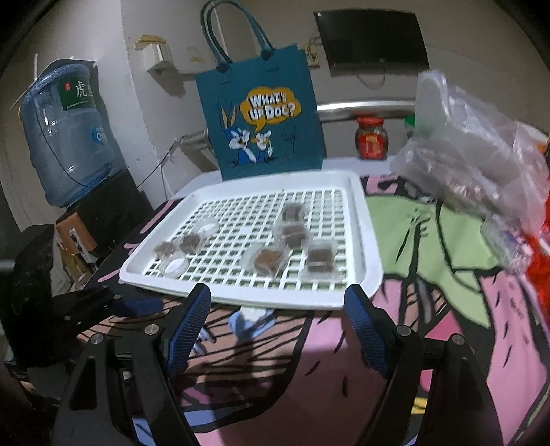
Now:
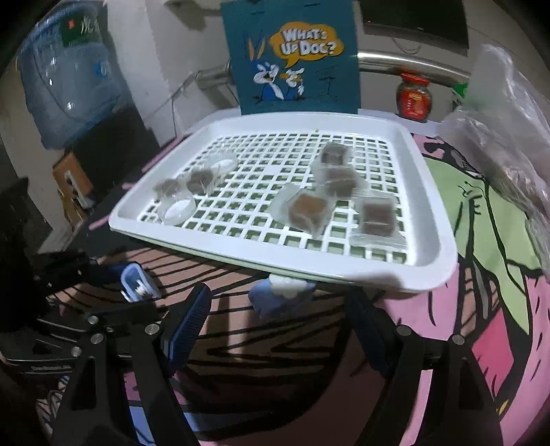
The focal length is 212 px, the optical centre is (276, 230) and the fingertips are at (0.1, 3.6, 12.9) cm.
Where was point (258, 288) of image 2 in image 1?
[233, 317]
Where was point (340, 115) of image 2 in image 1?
[301, 173]
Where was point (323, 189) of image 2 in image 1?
[279, 243]
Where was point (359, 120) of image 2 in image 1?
[317, 176]
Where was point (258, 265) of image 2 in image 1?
[231, 301]
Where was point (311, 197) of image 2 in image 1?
[270, 251]
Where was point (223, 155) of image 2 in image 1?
[207, 220]
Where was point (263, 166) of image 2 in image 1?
[239, 227]
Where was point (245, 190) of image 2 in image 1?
[225, 249]
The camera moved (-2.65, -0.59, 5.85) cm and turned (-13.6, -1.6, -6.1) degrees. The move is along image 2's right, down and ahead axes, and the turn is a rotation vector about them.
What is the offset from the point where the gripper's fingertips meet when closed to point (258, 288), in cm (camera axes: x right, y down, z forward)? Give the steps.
Same point in image 1: (233, 317)
Lens distortion: too large to triangulate
Depth by eye: about 12.1 cm
Right of the camera = (x - centre x) * depth / focal length = (258 - 276) * 12.1 / 212 = -1.0 cm
Down from the camera = (y - centre y) * depth / focal length = (288 - 230) * 12.1 / 212 = 3.3 cm
Offset = (right, down, depth) - fingertips = (-1.0, 3.3, 12.1) - (0.1, 3.6, 12.9) = (-1.1, -0.3, -0.8) cm
Between the fingers? yes
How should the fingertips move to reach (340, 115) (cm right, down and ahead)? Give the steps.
Same point in image 1: (301, 173)
Lens distortion: too large to triangulate
Depth by eye: about 26.5 cm
Right of the camera: about 9.3 cm
Down from the camera: about -16.7 cm
Offset = (right, down, depth) - fingertips = (9.3, -16.7, 26.5) - (0.1, 3.6, 12.9) = (9.2, -20.3, 13.6) cm
Between the fingers? no
